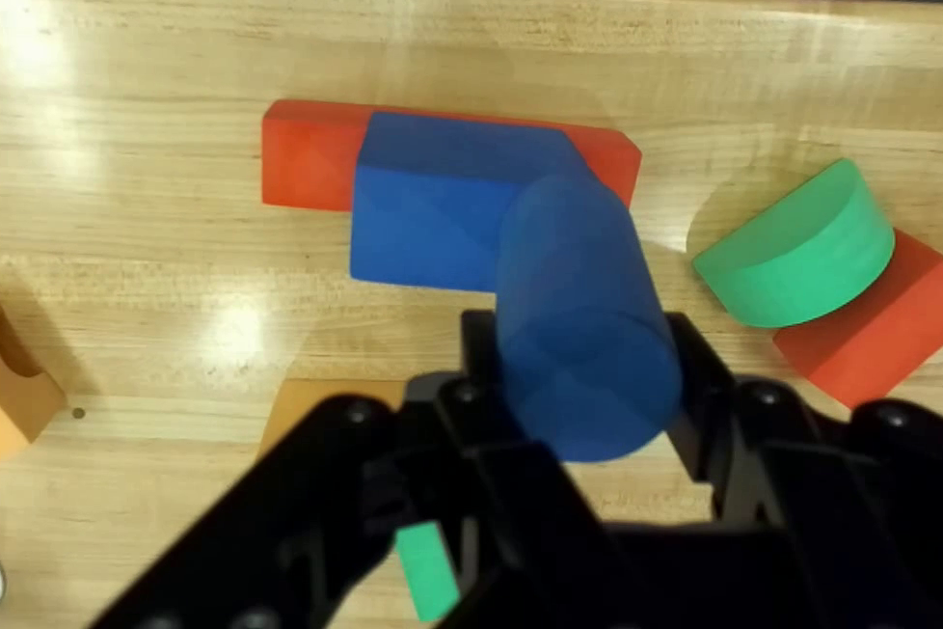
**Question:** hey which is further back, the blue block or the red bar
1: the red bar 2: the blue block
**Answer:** 1

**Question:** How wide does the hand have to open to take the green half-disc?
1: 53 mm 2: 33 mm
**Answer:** 1

